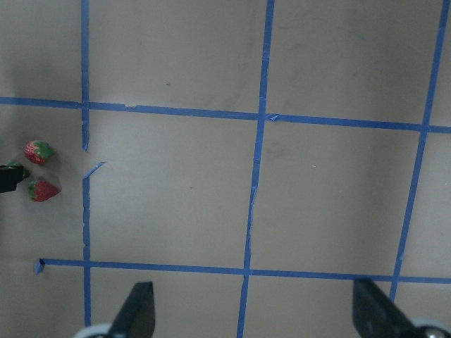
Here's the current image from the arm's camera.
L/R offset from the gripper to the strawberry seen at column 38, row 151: left 262 mm
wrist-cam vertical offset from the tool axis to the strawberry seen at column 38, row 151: up 54 mm
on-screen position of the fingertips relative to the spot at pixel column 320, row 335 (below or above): above
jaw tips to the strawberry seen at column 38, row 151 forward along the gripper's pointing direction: 273 mm
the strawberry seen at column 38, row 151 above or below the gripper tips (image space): above
